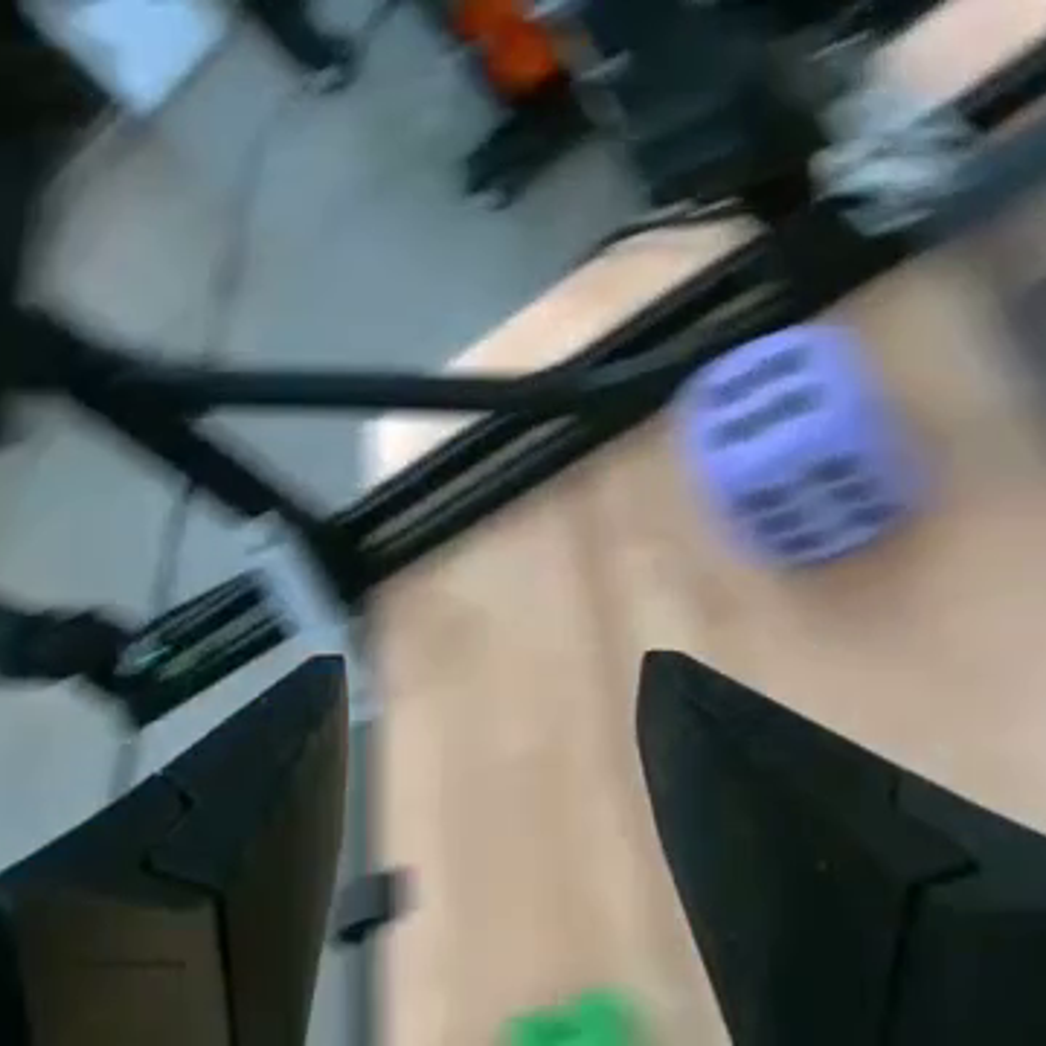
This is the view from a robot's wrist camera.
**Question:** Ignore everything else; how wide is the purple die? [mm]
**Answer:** 85mm.

